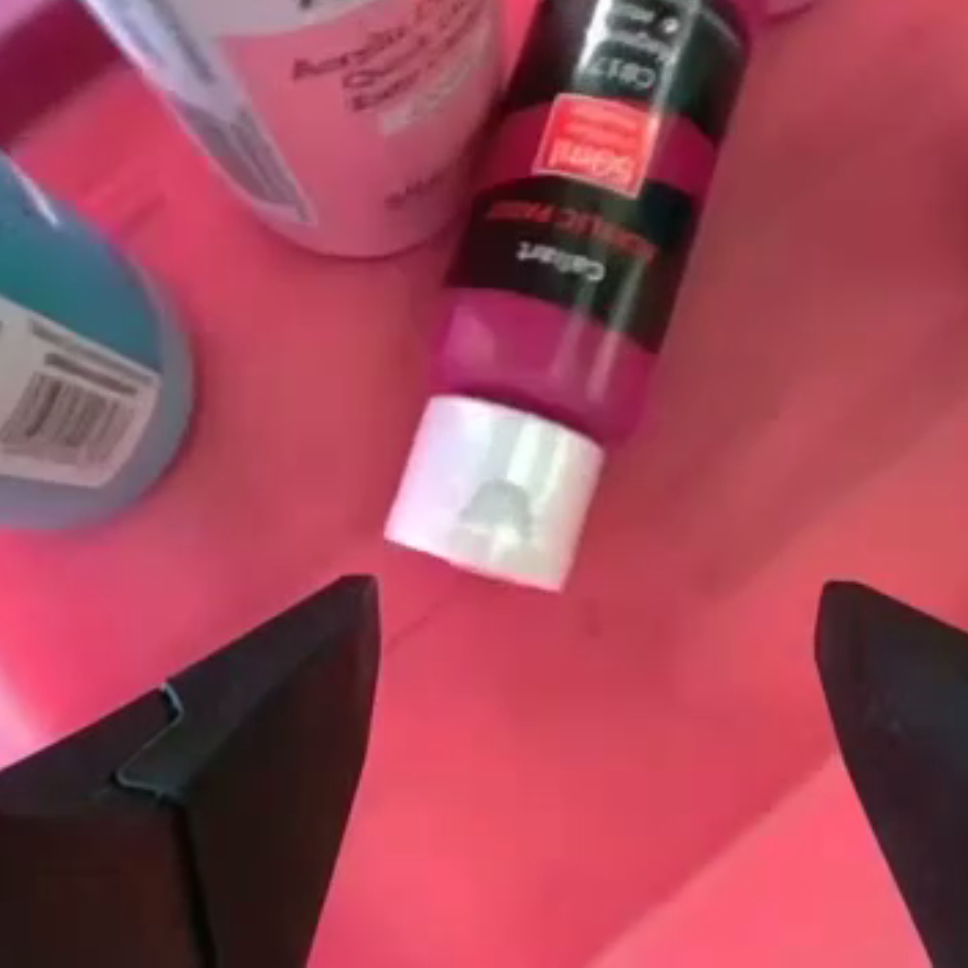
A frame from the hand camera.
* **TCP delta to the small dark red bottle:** 0 centimeters to the left; 5 centimeters up; 2 centimeters forward
